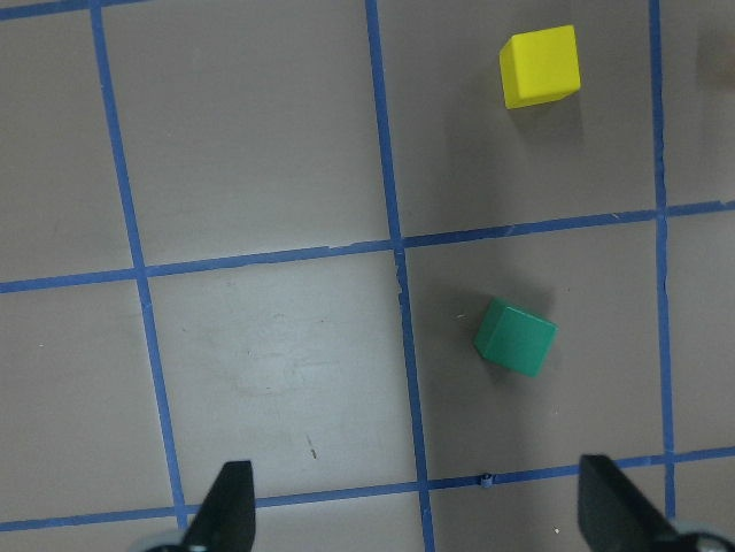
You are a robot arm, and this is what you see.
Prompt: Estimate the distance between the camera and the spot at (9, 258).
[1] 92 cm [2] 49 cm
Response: 2

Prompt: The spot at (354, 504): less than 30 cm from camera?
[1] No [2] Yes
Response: 1

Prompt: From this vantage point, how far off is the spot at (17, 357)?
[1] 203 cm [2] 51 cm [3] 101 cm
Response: 2

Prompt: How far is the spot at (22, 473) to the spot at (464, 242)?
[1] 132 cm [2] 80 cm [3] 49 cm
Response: 3

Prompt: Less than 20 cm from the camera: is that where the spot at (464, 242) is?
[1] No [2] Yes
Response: 1

